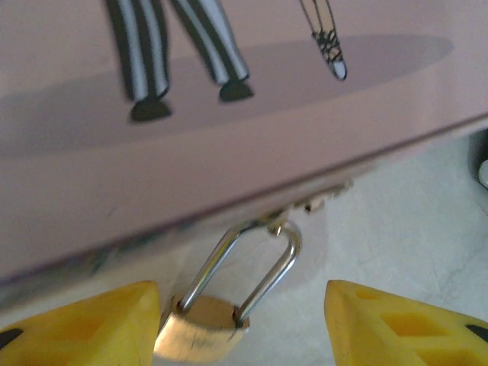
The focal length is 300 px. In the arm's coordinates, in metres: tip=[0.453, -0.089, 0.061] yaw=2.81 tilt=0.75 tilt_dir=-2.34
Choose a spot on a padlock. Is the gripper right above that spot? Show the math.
Padlock: pixel (202, 327)
Where the gripper would land: (209, 284)
Offset right in the picture ≈ -0.009 m
Offset up in the picture ≈ -0.011 m
Picture right, in the arm's axes = (cos(yaw), sin(yaw)) = (cos(2.81), sin(2.81)) = (-0.946, 0.326)
Picture up, in the arm's axes = (-sin(yaw), cos(yaw)) = (-0.326, -0.946)
Move = offset right × picture right + offset up × picture up = -0.009 × (-0.946, 0.326) + (-0.011) × (-0.326, -0.946) = (0.012, 0.007) m
Target = tip + move = (0.453, -0.089) + (0.012, 0.007) = (0.465, -0.082) m
Length of the move = √(0.012² + 0.007²) = 0.014 m
Lined up (within 0.02 m)? 0.014 < 0.02, so yes
